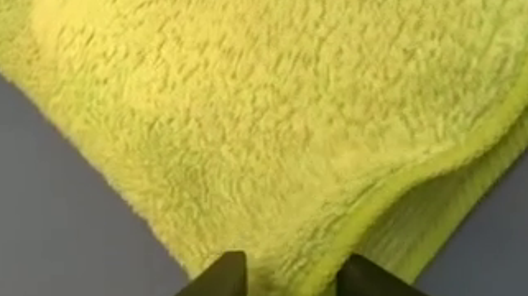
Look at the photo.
In the tool frame, what's the up/down move from the current aim to the towel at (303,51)? (in centimeters)
Move 4.0 centimetres up.
Does the TCP fall short of the towel after 2 centimetres along its heading?
Yes.
Give the horizontal offset in the image from the fingertips to the towel. (in centimeters)
Estimate: 0.6 centimetres right.
